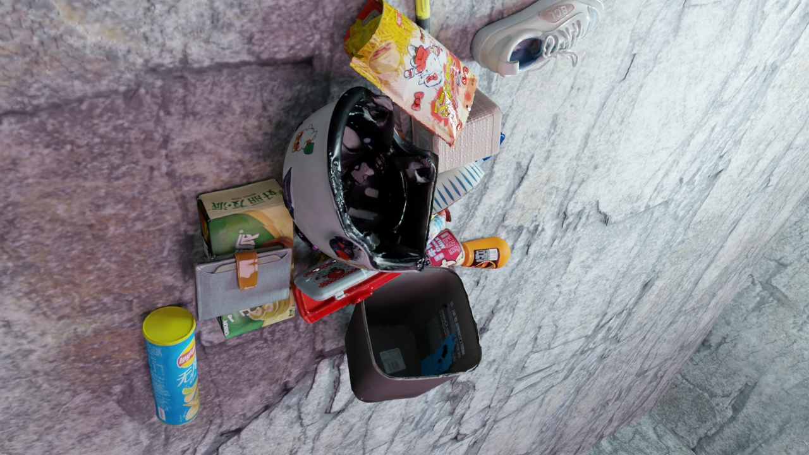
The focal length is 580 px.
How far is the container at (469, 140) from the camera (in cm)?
88.5
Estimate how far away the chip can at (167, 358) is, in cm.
89.2
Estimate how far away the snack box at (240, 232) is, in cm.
84.2
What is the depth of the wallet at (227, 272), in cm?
79.1
